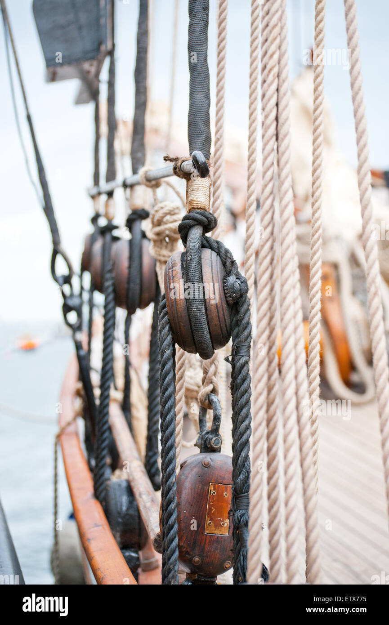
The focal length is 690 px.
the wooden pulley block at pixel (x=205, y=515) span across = 9.3 cm.
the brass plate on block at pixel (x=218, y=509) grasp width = 3.9 cm.
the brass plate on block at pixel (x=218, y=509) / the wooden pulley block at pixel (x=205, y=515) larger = The wooden pulley block.
